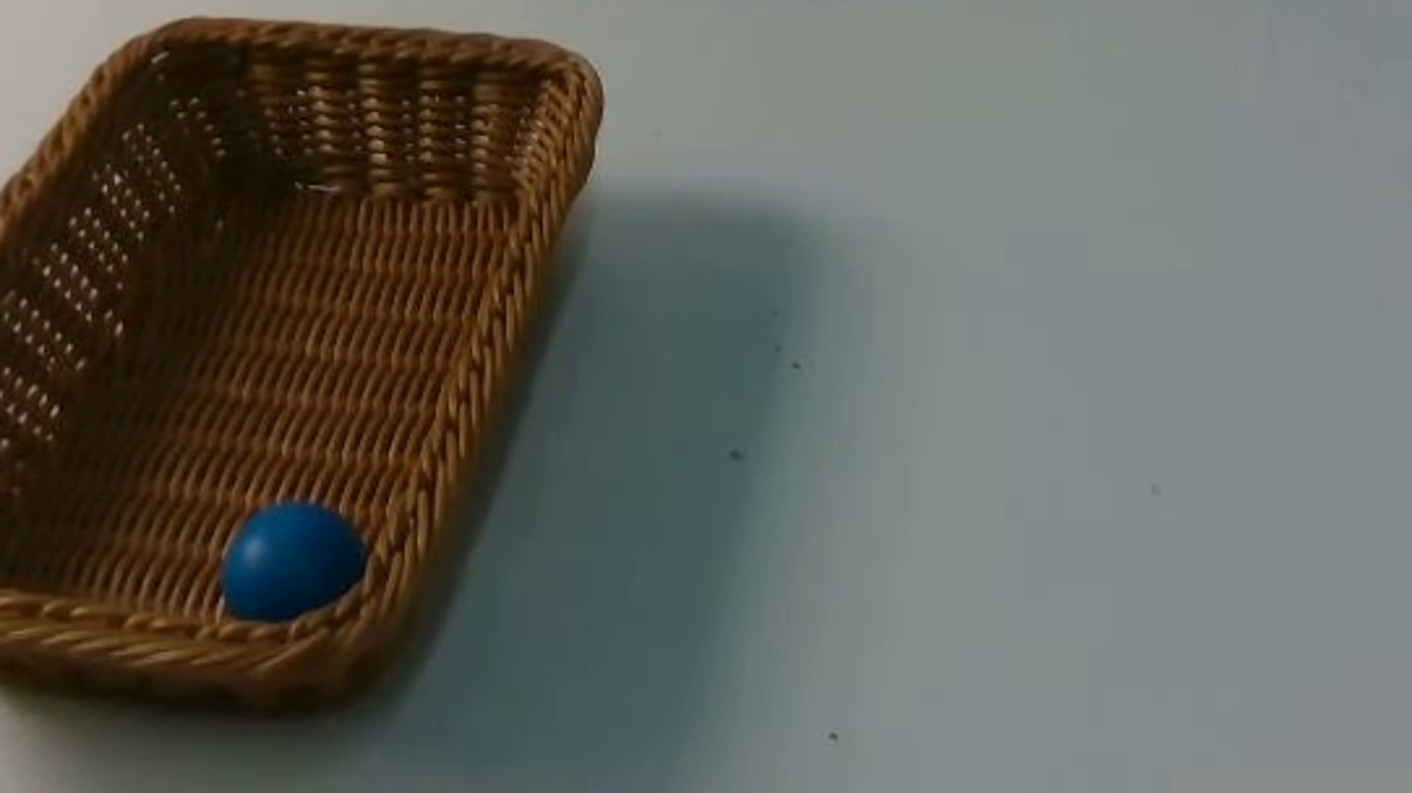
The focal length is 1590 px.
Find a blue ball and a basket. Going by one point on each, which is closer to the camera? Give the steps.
Blue ball: pixel (296, 556), depth ≈ 45.3 cm
Basket: pixel (244, 296), depth ≈ 59.0 cm
Comparison: 45.3 < 59.0
Answer: blue ball
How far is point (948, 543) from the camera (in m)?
0.502
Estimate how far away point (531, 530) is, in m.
0.516
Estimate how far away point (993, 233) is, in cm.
59.7
